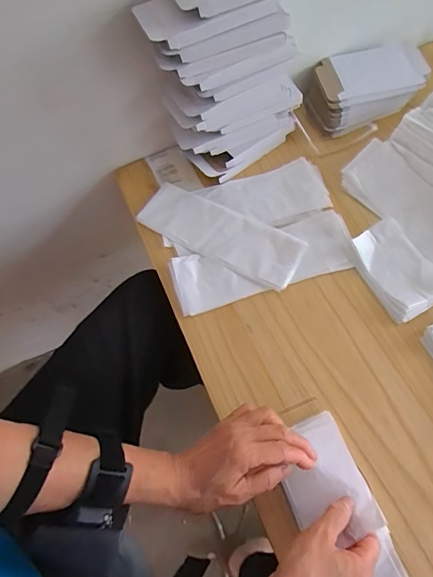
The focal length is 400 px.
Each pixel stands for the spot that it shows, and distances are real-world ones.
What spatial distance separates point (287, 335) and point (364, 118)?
379 mm

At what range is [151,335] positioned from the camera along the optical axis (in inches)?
24.69

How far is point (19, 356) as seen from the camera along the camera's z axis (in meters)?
0.982

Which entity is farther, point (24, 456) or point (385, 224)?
point (385, 224)

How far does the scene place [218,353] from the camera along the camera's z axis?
1.758 feet

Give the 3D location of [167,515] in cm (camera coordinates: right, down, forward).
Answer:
(-8.9, 45.2, 90.3)

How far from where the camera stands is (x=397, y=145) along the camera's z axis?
54.6cm

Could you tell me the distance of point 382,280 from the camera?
51.4cm

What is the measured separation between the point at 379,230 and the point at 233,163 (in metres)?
0.243

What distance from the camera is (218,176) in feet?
2.023

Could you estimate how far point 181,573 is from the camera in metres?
0.530

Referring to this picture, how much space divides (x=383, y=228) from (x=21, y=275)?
676 millimetres

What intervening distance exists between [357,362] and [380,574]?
0.692ft

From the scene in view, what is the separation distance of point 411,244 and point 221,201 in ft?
0.931

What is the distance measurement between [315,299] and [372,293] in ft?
0.256

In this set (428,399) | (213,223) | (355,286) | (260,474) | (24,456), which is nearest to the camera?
(24,456)

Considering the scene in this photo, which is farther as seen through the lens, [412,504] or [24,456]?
[412,504]

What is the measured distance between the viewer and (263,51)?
459 millimetres

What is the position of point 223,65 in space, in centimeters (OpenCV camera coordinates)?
(1.0, -27.2, 45.9)

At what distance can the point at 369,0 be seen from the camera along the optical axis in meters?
0.618

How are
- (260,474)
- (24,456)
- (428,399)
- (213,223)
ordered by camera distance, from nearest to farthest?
(24,456) < (260,474) < (428,399) < (213,223)

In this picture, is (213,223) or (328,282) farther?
(213,223)

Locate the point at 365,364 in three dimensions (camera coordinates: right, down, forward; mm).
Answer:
(189, 90, 497)
